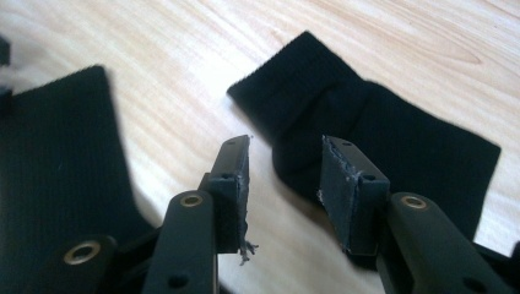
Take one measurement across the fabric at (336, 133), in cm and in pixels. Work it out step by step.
Real size ~ 15.4 cm
Opposite edges: (245, 78), (478, 219)
Size in pixels = sqrt((478 - 245)**2 + (219 - 78)**2) = 272 px
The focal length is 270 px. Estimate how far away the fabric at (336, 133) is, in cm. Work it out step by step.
Distance from the camera = focal length * real size / size in pixels = 270 * 15.4 / 272 = 15.3 cm
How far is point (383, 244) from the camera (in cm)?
7.1
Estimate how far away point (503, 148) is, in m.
0.152
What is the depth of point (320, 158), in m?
0.147
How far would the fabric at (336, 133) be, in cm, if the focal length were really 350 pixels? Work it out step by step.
Distance from the camera = focal length * real size / size in pixels = 350 * 15.4 / 272 = 19.8 cm
